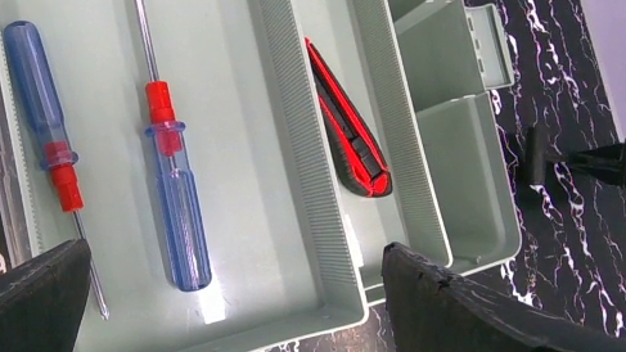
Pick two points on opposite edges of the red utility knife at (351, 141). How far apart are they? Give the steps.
Real size ~ 11.9 cm
Endpoints: (321, 55), (372, 197)
Size in pixels = sqrt((372 - 321)**2 + (197 - 55)**2) = 151 px
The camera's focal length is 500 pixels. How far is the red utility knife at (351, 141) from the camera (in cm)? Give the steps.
Distance = focal length * real size / size in pixels = 500 * 11.9 / 151 = 39.4 cm
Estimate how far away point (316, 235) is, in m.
0.314
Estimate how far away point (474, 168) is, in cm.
51.2
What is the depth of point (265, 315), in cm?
30.4
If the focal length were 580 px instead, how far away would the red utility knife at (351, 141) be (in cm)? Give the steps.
Distance = focal length * real size / size in pixels = 580 * 11.9 / 151 = 45.7 cm
